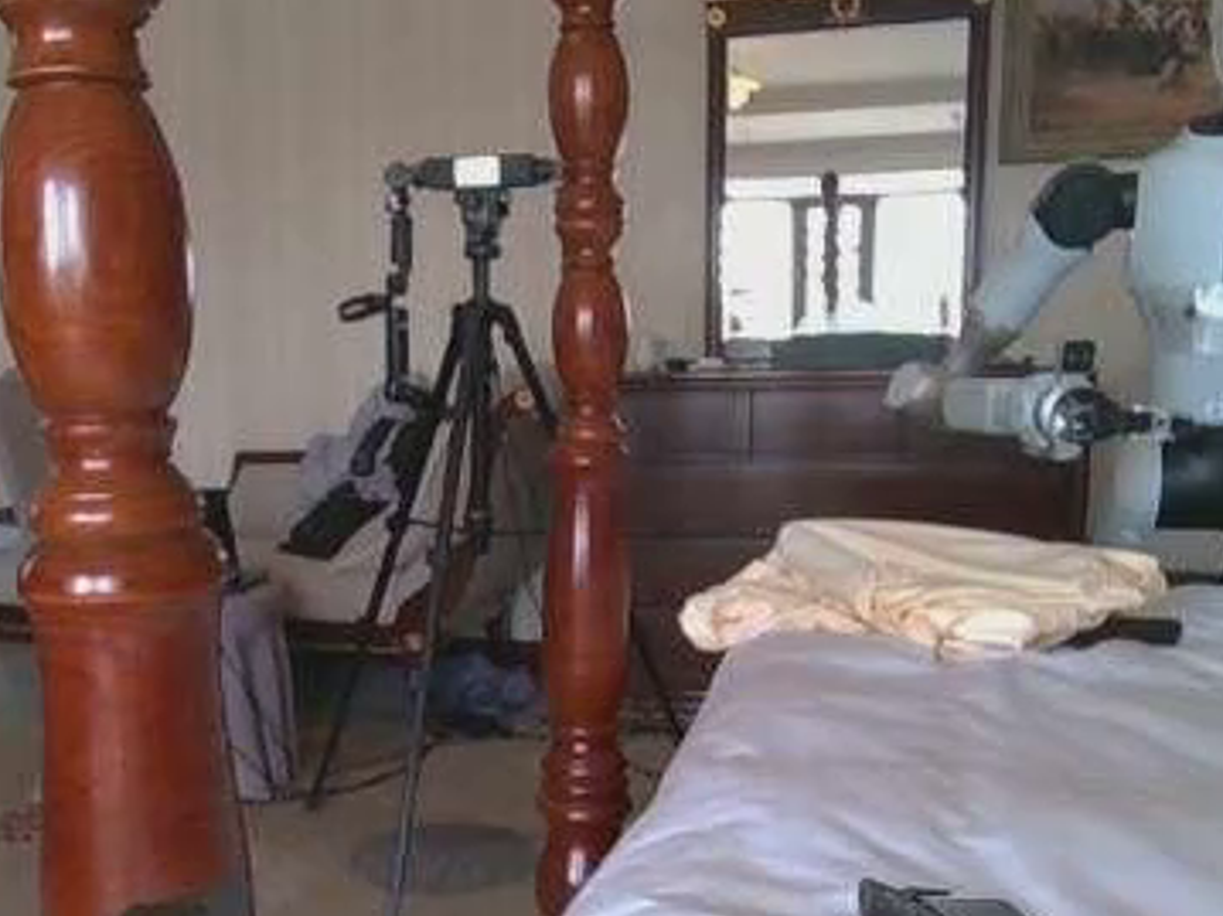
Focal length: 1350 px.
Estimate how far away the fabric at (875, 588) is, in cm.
142.6
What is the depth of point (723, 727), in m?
1.057
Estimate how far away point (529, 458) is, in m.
3.583
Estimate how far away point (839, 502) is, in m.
3.236
